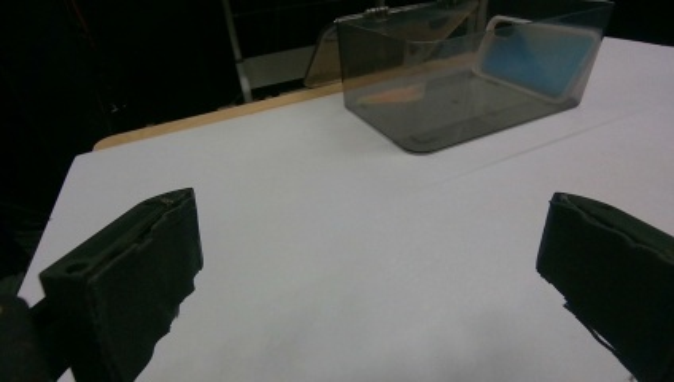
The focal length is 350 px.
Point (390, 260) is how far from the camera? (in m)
0.218 m.
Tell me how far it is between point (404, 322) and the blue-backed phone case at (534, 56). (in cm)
That's roughly 27.1 cm.
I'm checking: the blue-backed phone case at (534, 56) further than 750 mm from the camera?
No.
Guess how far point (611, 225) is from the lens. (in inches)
I'd say 2.8 in.
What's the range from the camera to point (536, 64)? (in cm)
31.6 cm.
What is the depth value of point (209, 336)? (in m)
It's 0.185 m away.
